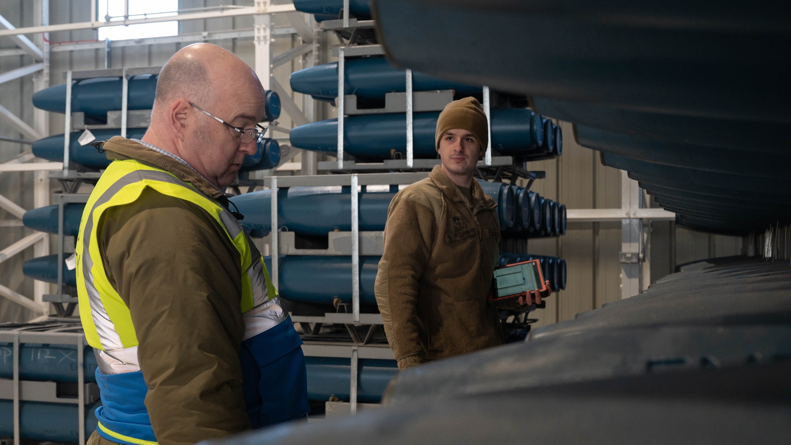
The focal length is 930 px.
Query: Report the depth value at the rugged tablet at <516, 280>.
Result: 247.7 centimeters
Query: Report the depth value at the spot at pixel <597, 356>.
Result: 106.6 centimeters
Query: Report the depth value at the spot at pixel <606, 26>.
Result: 101.4 centimeters
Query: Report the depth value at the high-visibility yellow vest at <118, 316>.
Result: 165.1 centimeters
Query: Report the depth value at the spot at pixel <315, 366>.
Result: 330.9 centimeters
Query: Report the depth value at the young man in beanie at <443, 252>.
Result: 239.0 centimeters
